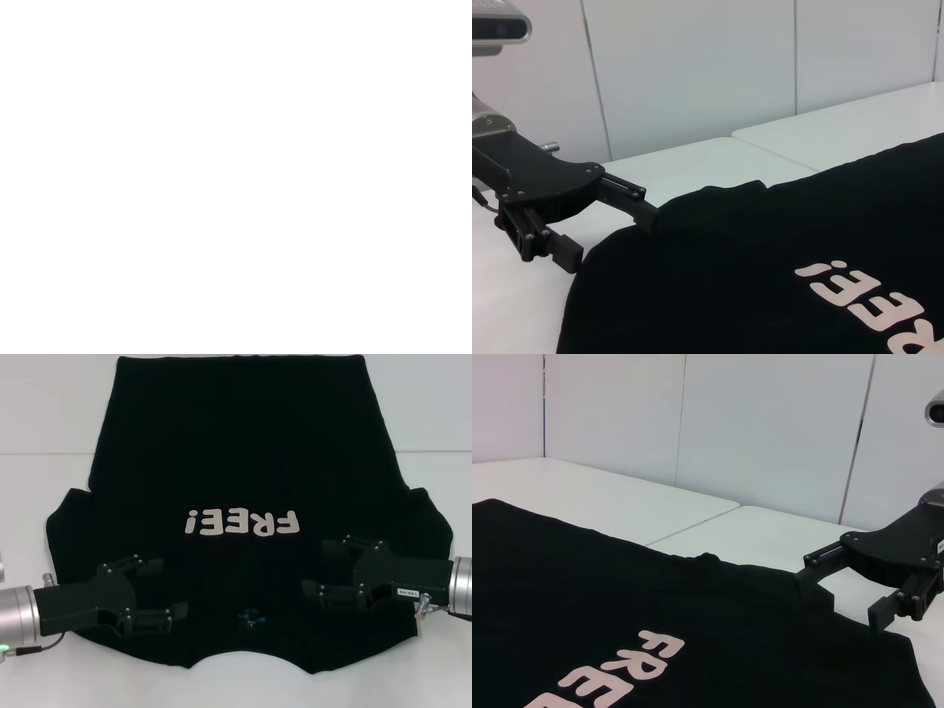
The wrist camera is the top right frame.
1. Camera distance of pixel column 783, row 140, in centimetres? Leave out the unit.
79.8
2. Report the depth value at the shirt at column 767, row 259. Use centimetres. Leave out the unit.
43.3
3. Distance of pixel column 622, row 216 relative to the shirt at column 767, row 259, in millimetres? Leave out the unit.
213
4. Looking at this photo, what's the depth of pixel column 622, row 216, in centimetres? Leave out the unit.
56.4
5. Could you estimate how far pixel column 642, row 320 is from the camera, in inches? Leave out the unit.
14.5
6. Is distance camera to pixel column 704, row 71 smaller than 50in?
Yes.
